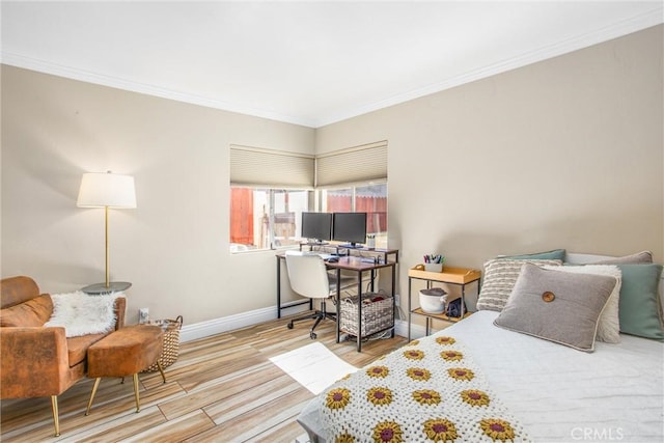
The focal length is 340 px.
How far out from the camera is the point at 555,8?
6.57 ft

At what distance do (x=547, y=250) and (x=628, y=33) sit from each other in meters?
1.48

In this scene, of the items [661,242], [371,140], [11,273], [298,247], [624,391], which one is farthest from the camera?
[298,247]

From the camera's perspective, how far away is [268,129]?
13.1ft

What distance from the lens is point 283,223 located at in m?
4.40

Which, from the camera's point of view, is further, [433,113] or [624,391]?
[433,113]

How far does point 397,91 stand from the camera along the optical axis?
3.35 meters

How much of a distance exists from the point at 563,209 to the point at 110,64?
3650mm

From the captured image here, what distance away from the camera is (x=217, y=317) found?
3623mm

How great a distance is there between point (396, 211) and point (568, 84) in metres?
1.74

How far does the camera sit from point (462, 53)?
2.56 metres

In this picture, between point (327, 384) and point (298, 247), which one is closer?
point (327, 384)

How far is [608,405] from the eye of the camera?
1.17 m

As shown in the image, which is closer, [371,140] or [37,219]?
[37,219]

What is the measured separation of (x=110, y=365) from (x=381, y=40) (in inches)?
111

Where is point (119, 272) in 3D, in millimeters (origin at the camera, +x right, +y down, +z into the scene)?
(-1898, 455, 3020)

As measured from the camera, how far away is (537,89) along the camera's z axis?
8.33 ft

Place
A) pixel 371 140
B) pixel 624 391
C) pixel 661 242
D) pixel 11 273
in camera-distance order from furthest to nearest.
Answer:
pixel 371 140 > pixel 11 273 > pixel 661 242 > pixel 624 391

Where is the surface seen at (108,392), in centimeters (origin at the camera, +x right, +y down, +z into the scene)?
(-162, 124, 245)

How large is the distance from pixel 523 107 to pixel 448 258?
1381 mm

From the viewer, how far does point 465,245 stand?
117 inches

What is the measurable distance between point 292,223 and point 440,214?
2.03 m

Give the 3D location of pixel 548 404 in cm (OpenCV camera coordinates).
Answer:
(75, 64, 118)
